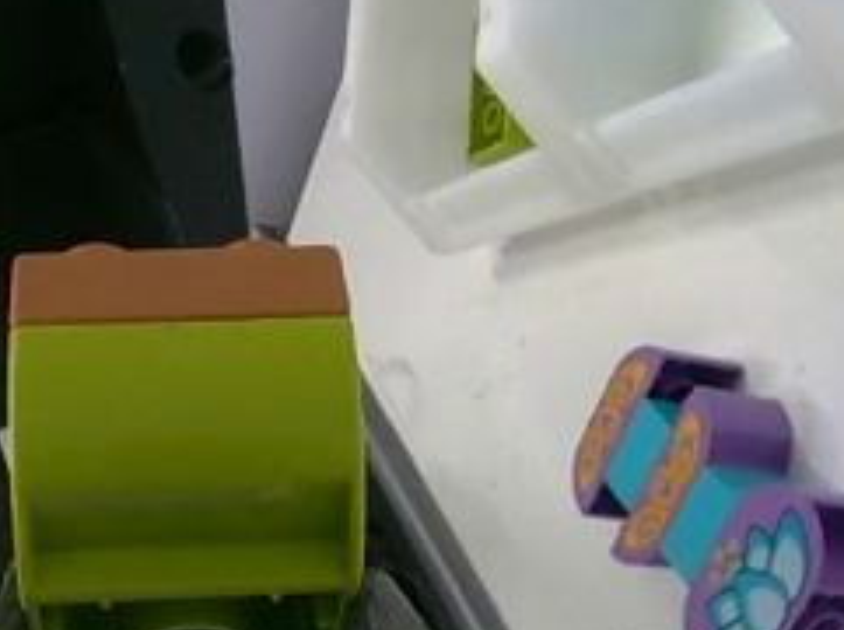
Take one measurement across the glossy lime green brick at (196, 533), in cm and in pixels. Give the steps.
Real size ≈ 3.3 cm
Opposite edges: (15, 540), (361, 528)
Apparent size = √((361 - 15)² + (540 - 528)²) = 346 px
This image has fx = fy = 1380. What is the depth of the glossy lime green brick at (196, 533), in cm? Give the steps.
Depth = focal length · real size / apparent size = 1380 · 3.3 / 346 = 13.2 cm
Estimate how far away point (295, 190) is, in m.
0.851
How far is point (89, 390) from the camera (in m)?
0.127
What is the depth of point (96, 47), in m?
0.198
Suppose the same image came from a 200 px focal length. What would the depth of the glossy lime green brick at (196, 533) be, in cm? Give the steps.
Depth = focal length · real size / apparent size = 200 · 3.3 / 346 = 1.9 cm
